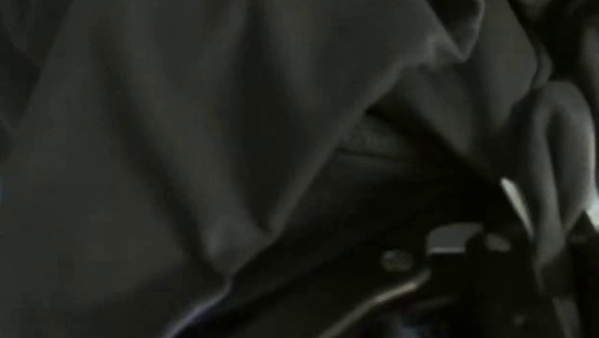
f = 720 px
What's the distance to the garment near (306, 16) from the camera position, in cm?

12.8 centimeters

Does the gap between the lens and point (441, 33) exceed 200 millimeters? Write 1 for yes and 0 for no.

0

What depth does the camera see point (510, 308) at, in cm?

10.0 centimeters

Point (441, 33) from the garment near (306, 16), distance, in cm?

2.4 centimeters

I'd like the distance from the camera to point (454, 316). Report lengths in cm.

12.0 centimeters

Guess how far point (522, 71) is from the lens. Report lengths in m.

0.131 meters

